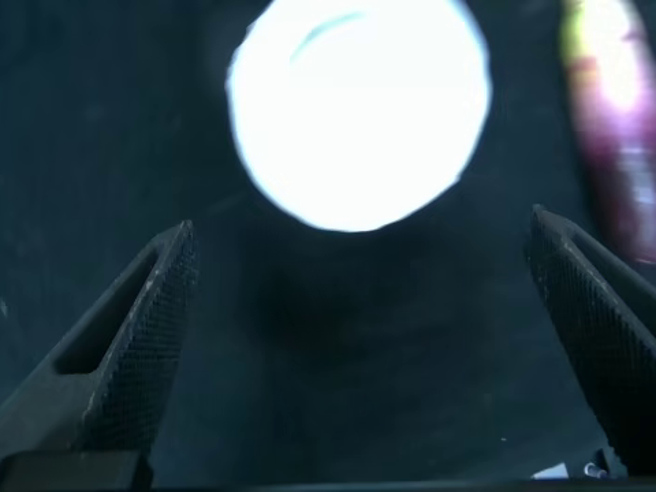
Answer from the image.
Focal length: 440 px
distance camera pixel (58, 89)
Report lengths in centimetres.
17.6 centimetres or so.

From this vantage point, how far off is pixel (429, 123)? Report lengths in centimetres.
Around 19.2 centimetres.

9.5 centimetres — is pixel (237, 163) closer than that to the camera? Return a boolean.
False

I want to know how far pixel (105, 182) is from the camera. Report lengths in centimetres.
It's about 19.3 centimetres away.

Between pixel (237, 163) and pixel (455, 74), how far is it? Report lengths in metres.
I'd say 0.103 metres.

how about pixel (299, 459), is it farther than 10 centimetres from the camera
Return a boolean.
True

